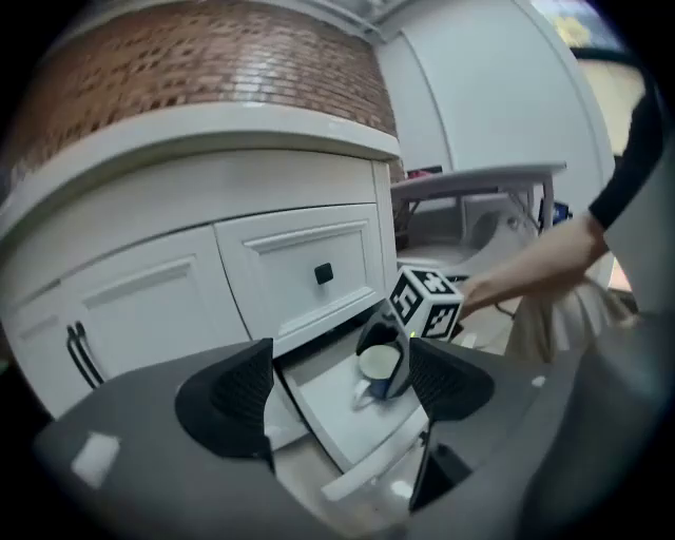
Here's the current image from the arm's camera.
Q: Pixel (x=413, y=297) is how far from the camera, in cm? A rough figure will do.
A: 13 cm
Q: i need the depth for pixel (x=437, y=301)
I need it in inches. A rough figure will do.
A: 5 in
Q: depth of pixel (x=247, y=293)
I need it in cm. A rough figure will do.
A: 20 cm
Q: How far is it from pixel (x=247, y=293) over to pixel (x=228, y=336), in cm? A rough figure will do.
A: 7 cm
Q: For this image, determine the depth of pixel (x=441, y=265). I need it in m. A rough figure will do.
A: 0.51 m
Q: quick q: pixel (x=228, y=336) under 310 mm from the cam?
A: yes
